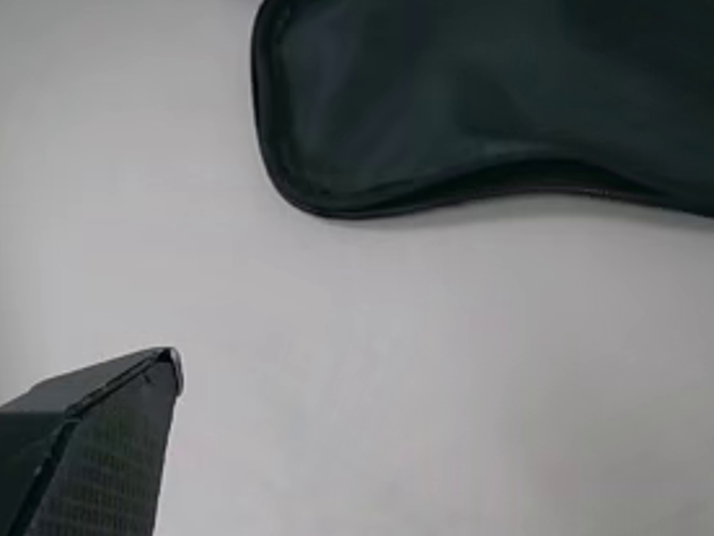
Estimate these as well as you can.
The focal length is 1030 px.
closer to viewer point (497,366) vs point (16,420): point (16,420)
closer to camera (point (428,493) vs point (686,84)): point (428,493)
further back: point (407,371) or point (138,283): point (138,283)
point (311,190) observed depth: 30 centimetres
distance between point (311,190) and point (138,283): 6 centimetres
point (428,493)–point (407,371) distance: 3 centimetres
